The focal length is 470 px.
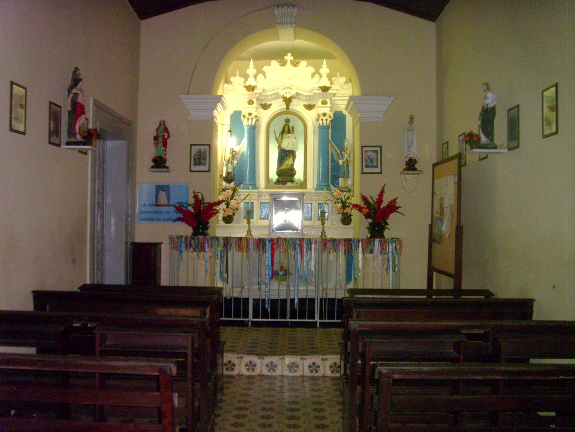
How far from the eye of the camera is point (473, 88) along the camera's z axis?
17.8 ft

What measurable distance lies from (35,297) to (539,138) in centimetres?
437

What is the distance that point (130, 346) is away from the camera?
2807mm

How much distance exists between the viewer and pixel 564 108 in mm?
3531

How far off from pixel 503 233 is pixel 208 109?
4.32m

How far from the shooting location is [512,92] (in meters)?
4.44

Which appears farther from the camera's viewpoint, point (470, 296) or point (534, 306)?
point (470, 296)

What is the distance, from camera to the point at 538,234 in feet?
12.8

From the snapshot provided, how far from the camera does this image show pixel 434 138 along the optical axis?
6840 millimetres

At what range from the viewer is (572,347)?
2.77 m

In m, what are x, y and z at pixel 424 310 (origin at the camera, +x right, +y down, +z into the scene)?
(1.01, 0.70, 3.48)

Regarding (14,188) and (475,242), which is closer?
(14,188)

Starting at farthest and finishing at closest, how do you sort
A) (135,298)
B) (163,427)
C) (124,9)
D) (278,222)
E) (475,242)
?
(278,222)
(124,9)
(475,242)
(135,298)
(163,427)

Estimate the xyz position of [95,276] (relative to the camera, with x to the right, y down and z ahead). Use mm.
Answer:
(-2238, 701, 5508)

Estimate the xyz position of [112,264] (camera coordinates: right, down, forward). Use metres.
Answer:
(-2.40, 0.66, 6.48)

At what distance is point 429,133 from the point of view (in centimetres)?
686

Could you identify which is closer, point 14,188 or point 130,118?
point 14,188

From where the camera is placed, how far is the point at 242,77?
30.7ft

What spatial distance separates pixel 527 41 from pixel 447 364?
10.8ft

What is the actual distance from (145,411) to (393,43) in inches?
236

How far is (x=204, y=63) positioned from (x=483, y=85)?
4.03 m

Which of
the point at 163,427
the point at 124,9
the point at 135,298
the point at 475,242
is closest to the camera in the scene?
the point at 163,427

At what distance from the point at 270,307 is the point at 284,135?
11.6 ft
